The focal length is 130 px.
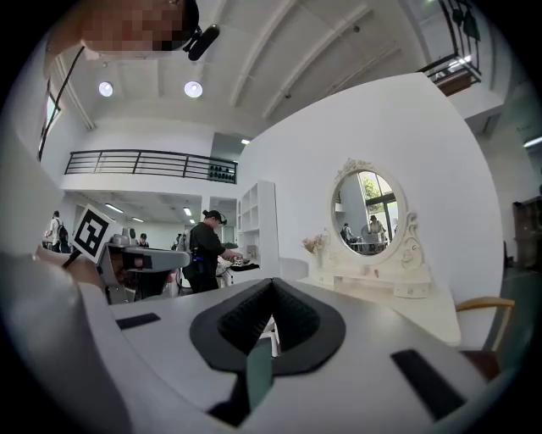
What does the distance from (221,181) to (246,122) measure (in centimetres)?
287.1

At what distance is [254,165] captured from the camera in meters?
2.476

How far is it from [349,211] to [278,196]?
968 millimetres

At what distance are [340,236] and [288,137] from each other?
4.556 ft

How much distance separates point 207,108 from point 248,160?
318.3 centimetres

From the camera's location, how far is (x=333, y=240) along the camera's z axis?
3.010 feet

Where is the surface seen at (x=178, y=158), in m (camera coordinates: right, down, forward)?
(-2.599, -1.558, 2.891)

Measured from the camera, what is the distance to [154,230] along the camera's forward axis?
3938 mm

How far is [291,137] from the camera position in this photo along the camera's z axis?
1.480 meters

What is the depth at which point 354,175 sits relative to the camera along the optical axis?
82.8 cm

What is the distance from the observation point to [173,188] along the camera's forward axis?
272.0cm

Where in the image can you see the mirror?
(369, 212)

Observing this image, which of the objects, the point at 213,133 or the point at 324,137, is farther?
the point at 213,133

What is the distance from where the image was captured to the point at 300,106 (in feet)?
13.108

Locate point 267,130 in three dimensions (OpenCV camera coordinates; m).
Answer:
(-0.103, -1.590, 2.153)

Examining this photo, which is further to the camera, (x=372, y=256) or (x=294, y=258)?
(x=294, y=258)

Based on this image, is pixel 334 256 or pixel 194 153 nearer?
pixel 334 256

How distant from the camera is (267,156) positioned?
79.96 inches
